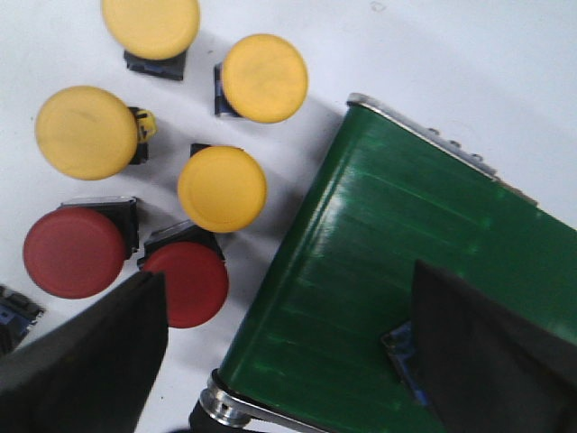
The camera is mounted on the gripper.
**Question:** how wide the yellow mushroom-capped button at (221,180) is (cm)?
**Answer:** 3.8 centimeters

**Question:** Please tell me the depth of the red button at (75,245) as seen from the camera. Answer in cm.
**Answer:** 18.2 centimeters

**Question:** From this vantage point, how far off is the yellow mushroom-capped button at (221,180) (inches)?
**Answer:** 7.7 inches

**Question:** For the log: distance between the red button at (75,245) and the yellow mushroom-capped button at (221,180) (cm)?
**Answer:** 6.4 centimeters

